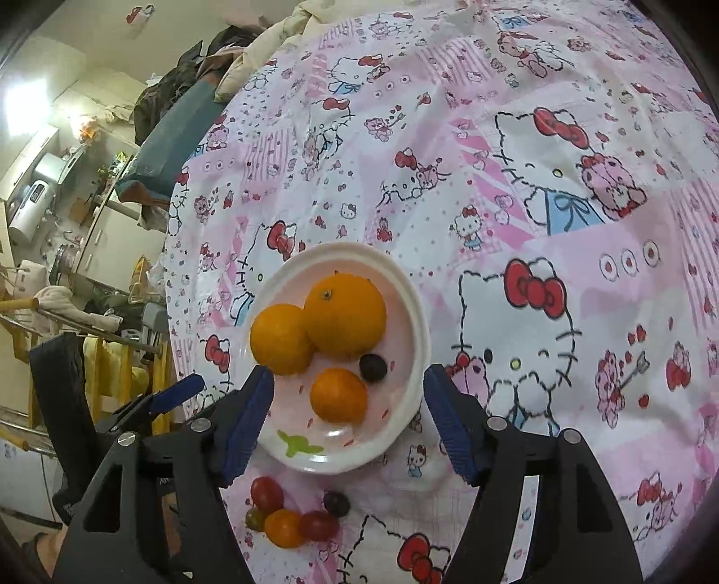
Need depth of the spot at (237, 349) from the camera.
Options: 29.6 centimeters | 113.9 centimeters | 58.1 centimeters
29.6 centimeters
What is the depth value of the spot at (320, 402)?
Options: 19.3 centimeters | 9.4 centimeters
19.3 centimeters
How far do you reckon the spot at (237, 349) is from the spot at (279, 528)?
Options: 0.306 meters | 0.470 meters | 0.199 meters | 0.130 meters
0.199 meters
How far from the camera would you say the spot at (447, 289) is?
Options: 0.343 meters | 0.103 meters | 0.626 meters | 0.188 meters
0.188 meters
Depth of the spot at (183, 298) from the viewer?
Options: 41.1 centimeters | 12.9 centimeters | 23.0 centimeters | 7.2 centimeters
41.1 centimeters
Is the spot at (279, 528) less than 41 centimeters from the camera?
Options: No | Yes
Yes
